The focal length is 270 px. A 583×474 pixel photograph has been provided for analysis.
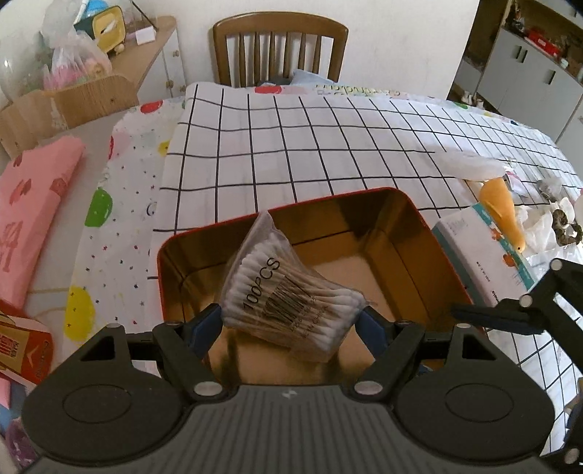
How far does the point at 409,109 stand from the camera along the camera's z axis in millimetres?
380

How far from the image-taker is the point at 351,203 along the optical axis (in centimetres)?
19.7

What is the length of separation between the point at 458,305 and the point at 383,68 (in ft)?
3.962

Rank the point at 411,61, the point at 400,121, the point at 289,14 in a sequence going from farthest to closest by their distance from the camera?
the point at 411,61, the point at 289,14, the point at 400,121

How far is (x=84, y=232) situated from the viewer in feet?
0.752

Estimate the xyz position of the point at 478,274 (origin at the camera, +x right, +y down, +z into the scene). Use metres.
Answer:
(0.172, 0.028, 0.204)

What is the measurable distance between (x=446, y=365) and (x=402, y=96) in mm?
481

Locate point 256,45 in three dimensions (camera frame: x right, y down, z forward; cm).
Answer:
(-11.4, -70.5, 78.1)

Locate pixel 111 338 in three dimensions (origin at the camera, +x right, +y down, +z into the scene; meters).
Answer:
(-0.063, 0.034, 0.078)

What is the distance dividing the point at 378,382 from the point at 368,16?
46.99 inches

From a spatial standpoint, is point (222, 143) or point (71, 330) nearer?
point (71, 330)

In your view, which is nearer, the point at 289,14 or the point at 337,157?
the point at 337,157

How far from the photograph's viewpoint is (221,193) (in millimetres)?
262

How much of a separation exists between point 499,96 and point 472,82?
0.374 m

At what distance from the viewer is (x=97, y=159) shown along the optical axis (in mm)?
288

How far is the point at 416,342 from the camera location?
3.28 inches

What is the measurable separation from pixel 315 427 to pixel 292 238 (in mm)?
174

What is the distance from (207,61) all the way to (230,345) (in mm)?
1033

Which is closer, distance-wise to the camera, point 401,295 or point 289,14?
point 401,295

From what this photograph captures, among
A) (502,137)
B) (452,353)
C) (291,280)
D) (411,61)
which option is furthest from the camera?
(411,61)

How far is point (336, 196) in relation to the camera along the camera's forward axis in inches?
7.36

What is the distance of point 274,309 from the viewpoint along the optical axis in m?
0.145

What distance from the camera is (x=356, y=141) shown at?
318 millimetres
